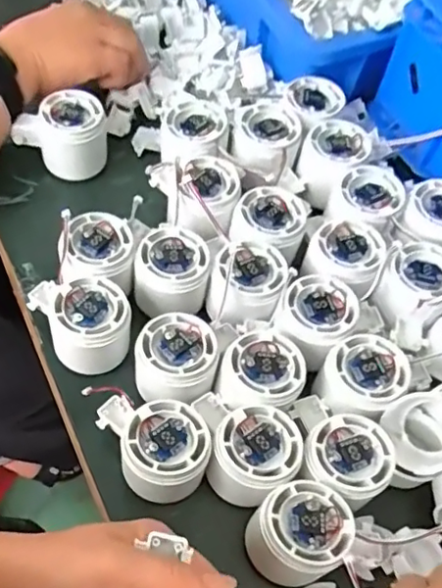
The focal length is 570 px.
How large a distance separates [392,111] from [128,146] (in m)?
0.255

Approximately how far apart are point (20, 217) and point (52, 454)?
10.71 inches

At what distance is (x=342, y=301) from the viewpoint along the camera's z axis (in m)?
0.456

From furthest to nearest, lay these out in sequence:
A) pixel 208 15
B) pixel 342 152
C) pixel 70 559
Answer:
pixel 208 15
pixel 342 152
pixel 70 559

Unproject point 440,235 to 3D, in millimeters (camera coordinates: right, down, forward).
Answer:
(172, -36, 515)

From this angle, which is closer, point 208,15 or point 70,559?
point 70,559

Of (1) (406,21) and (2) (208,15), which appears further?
(2) (208,15)

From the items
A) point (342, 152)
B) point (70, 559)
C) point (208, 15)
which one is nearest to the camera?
point (70, 559)

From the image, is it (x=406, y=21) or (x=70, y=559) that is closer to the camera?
(x=70, y=559)

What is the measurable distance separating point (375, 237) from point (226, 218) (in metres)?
0.118

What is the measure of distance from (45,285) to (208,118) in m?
0.213

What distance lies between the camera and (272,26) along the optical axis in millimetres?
631

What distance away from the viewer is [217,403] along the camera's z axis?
16.01 inches

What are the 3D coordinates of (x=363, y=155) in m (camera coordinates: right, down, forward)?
(0.116, -0.106, 0.558)

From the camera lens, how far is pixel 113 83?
601mm

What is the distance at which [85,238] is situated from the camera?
0.456m

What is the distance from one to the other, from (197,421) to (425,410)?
0.171 metres

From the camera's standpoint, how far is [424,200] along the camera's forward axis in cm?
53.1

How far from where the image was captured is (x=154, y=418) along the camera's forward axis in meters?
0.368

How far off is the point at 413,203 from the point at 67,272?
0.945 ft

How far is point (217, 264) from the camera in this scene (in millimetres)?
461

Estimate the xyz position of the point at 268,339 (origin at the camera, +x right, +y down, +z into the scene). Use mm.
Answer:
(31, 37, 419)

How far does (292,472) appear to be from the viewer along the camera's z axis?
35.6cm
